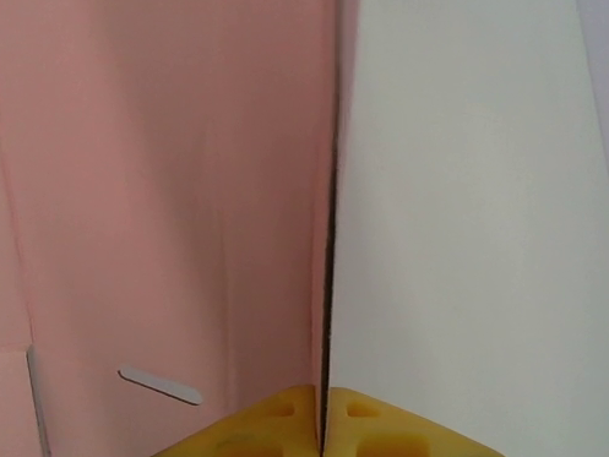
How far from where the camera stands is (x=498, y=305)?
32.8cm

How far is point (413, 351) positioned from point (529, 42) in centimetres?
25.9

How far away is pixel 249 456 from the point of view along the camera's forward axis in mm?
73

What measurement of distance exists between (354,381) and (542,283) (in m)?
0.204

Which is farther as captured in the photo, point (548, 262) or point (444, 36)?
point (548, 262)

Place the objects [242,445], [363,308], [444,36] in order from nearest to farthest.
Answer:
[242,445] → [363,308] → [444,36]

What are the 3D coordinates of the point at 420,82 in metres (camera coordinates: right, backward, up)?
(0.070, -0.285, 0.087)

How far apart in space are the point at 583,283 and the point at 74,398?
0.407 metres

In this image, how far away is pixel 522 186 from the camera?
354mm

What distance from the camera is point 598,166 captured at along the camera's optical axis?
1.435 feet

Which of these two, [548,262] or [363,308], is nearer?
[363,308]

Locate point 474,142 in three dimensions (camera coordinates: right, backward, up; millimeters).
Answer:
(114, -317, 57)

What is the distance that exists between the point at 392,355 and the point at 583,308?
0.808 feet

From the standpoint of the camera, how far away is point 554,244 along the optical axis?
381 millimetres

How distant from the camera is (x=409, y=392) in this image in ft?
0.889

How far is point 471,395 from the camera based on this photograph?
306 millimetres

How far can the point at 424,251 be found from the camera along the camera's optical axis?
28.2 centimetres

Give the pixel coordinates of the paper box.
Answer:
[163,181]
